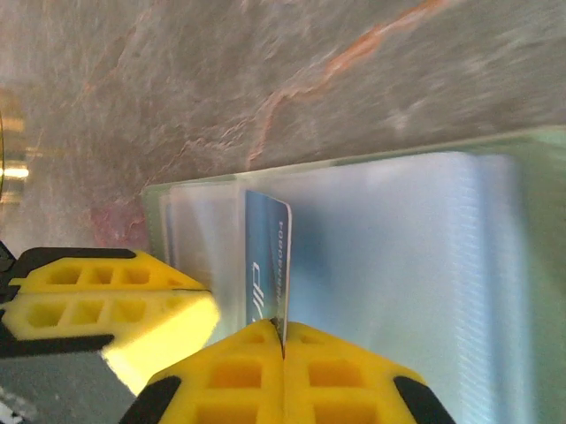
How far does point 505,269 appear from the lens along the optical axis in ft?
0.25

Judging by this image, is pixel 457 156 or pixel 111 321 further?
pixel 111 321

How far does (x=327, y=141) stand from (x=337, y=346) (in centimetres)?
6.1

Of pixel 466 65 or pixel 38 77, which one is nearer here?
pixel 466 65

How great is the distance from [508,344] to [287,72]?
0.10 metres

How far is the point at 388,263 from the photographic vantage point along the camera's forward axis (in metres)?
0.09

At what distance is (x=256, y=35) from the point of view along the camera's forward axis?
0.413 feet

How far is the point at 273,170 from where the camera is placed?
12.3 centimetres

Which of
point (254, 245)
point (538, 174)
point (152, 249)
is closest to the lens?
point (538, 174)

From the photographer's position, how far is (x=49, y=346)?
0.316 ft

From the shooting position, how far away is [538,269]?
74 millimetres

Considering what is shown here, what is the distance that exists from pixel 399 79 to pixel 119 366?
11.4cm

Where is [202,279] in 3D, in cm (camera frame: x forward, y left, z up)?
(15.2, 3.7, -3.1)

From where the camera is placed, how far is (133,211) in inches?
7.52

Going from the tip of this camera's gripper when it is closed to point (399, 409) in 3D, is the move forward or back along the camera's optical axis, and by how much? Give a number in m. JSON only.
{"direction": "back", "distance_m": 0.039}

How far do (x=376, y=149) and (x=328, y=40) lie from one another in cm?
3.9

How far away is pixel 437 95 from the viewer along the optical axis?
0.09m

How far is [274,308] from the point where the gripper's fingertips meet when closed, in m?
0.009

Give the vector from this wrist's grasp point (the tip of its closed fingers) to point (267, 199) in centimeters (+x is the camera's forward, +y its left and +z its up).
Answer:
(1.4, 0.6, 3.8)

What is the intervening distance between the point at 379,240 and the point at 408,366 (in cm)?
3.5

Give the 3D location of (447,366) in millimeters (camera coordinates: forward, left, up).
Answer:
(86, -41, -40)

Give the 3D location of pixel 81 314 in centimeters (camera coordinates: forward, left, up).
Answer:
(11.1, 6.6, -3.4)

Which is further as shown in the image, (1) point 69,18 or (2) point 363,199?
(1) point 69,18

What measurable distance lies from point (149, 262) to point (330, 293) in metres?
0.07

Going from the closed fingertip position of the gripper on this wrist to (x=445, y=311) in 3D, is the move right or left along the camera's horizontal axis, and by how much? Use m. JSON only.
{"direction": "right", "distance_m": 0.039}

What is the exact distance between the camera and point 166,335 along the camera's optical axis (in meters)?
0.11

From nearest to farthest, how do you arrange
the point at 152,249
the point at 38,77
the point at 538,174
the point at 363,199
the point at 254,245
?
the point at 538,174 < the point at 363,199 < the point at 254,245 < the point at 152,249 < the point at 38,77
